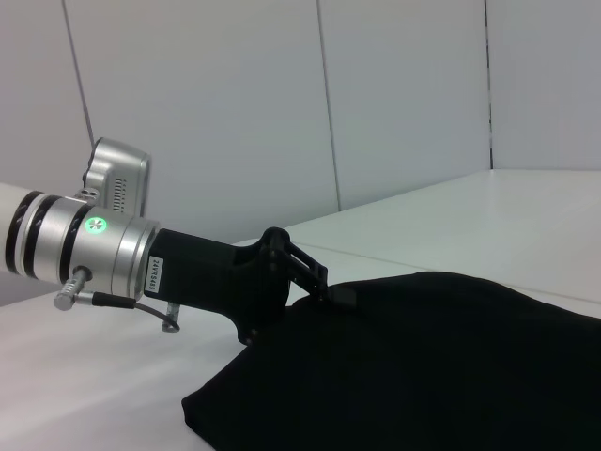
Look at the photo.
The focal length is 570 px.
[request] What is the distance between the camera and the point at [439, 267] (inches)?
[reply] Close to 24.7 in.
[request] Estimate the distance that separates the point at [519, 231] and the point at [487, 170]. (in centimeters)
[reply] Close to 53.1 cm.
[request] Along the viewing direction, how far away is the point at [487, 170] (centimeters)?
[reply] It's about 123.5 cm away.
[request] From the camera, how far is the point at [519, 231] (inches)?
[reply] Roughly 28.9 in from the viewpoint.
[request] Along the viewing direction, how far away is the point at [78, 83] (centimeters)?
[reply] Maybe 77.4 cm.
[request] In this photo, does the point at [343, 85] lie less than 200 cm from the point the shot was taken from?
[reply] Yes
